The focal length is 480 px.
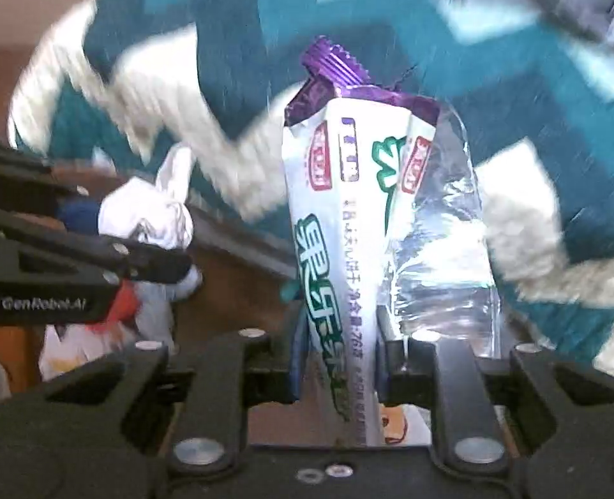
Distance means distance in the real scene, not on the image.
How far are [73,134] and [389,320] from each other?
0.488m

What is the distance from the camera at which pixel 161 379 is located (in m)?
0.084

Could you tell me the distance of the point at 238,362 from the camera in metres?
0.086

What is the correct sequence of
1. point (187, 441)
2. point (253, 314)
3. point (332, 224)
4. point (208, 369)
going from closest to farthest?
1. point (187, 441)
2. point (208, 369)
3. point (332, 224)
4. point (253, 314)

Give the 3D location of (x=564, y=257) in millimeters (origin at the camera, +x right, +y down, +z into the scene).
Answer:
(200, 10, 334)

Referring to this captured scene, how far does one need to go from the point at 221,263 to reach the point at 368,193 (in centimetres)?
60.6

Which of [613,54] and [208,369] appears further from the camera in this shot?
[613,54]

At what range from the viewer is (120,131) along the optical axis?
18.76 inches

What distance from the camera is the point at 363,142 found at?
120 millimetres

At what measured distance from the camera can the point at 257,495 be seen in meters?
0.053

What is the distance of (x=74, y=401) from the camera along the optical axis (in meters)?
0.073

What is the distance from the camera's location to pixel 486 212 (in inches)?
13.05

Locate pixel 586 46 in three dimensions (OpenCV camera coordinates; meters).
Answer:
(0.287, -0.204, 0.396)

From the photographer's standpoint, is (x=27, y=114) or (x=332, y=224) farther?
(x=27, y=114)

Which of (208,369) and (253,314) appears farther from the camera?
(253,314)

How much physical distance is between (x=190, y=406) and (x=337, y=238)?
0.063 metres

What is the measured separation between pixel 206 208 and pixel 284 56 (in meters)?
0.201

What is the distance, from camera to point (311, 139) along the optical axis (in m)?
0.124

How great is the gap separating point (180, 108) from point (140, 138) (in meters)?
0.113

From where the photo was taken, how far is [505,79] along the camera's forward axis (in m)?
0.365

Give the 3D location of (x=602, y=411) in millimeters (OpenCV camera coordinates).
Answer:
(45, 27, 61)

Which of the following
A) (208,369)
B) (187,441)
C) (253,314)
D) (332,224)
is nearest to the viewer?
(187,441)

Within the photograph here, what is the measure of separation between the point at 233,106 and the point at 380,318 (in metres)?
0.281
